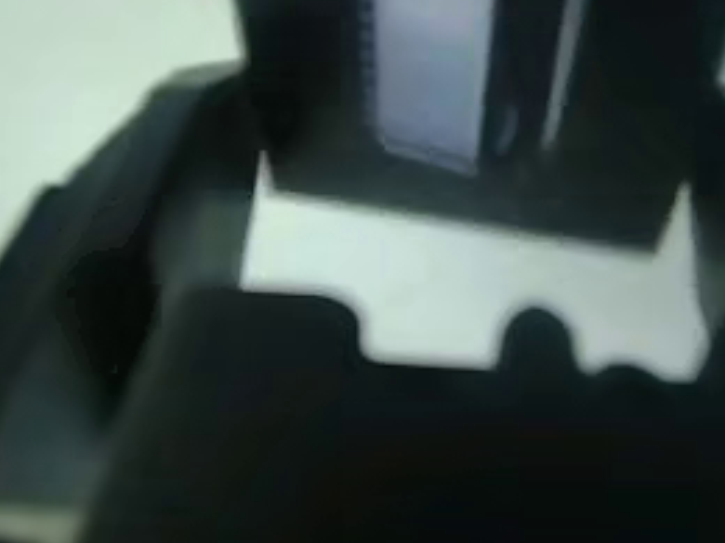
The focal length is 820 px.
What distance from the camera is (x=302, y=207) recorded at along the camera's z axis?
20.4 cm

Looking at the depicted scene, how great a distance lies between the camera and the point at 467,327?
21.5cm

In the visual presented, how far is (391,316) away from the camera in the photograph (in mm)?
217

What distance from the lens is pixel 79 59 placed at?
19.3cm

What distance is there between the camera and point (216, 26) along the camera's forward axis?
0.601 ft

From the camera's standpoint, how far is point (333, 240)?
207mm

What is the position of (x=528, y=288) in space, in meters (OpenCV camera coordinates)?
(0.041, 0.004, 0.204)

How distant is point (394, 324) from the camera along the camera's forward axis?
0.22 m

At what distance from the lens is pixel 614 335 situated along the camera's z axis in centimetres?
20.8

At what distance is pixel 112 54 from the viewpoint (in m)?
0.19
